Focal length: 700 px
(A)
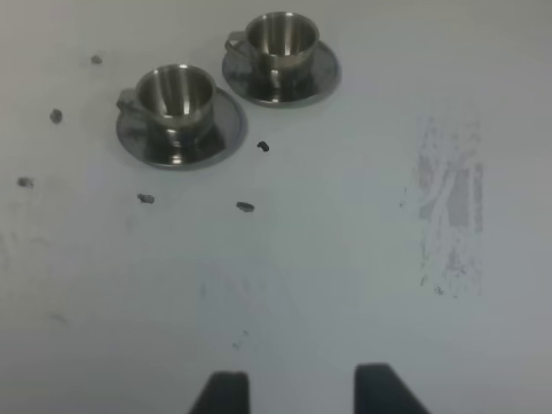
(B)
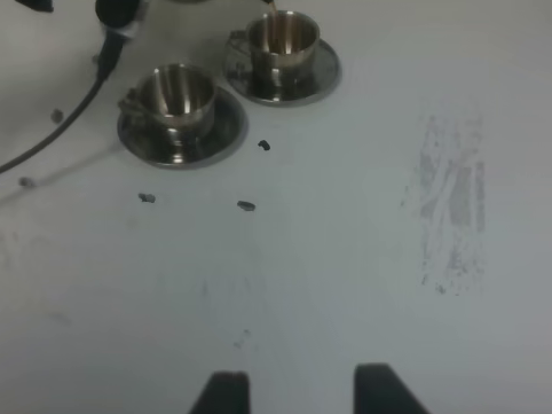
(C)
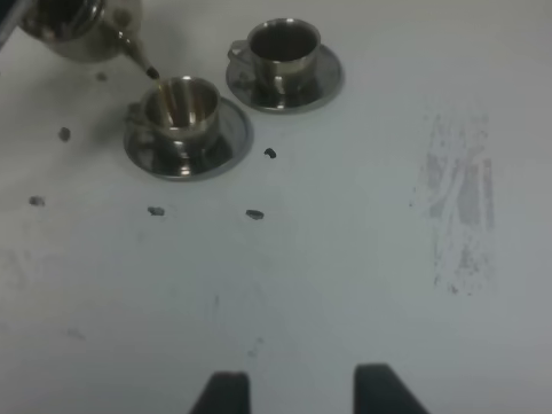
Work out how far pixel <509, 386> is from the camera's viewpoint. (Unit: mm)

387 mm

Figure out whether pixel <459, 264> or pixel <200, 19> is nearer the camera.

Pixel <459, 264>

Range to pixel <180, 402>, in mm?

390 mm

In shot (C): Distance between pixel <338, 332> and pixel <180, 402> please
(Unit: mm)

100 mm

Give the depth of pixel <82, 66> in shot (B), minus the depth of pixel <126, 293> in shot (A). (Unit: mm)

154 mm

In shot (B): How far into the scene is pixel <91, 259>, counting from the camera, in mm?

451 mm

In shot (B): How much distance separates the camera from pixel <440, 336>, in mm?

412 mm

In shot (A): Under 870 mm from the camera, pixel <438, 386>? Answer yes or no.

Yes

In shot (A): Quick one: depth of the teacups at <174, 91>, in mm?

521 mm

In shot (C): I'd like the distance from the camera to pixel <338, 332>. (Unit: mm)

416 mm

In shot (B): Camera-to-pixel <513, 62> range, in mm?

589 mm

